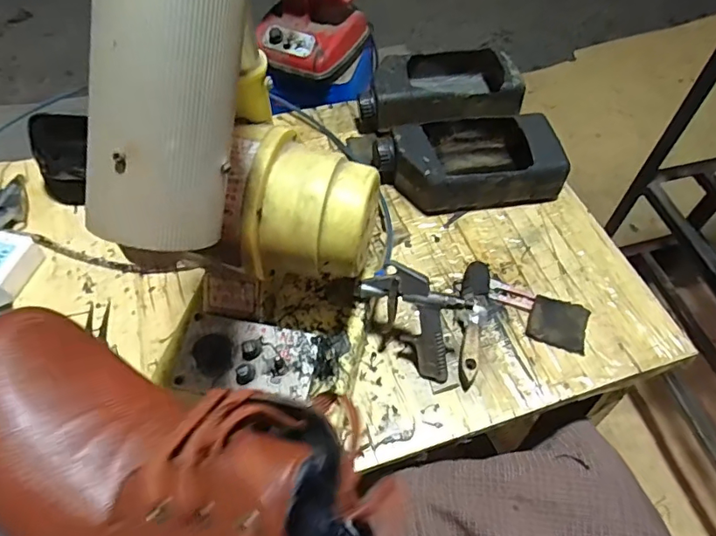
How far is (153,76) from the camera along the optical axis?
0.225m

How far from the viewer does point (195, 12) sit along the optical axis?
22.4 centimetres

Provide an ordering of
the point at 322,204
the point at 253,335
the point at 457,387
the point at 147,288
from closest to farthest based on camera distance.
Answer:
the point at 322,204 < the point at 253,335 < the point at 457,387 < the point at 147,288

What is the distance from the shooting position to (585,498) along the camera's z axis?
435 millimetres

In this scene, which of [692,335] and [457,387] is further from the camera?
[692,335]

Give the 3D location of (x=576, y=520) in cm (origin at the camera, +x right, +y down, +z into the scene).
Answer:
(18.7, 21.6, 42.8)

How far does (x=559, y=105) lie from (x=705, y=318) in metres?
0.893

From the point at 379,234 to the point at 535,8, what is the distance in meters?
1.569

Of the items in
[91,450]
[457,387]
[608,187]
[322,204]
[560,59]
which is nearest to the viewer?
[91,450]

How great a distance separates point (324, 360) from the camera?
0.443 meters

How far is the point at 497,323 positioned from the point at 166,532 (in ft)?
1.302

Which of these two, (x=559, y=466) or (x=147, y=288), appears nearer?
(x=559, y=466)

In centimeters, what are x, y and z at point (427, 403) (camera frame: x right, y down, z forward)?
(6.8, 13.1, 49.1)

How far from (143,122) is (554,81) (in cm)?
181.3

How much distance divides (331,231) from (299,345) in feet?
0.381

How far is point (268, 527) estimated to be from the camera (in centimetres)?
20.7

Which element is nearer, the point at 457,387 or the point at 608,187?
the point at 457,387

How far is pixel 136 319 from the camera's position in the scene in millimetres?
550

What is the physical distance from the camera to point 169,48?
22.2 centimetres

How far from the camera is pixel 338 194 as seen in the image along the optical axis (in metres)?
0.376

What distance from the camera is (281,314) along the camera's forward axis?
1.596ft

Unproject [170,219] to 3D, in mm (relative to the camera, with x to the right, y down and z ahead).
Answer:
(-89, -23, 251)

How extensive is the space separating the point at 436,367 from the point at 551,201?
0.958ft
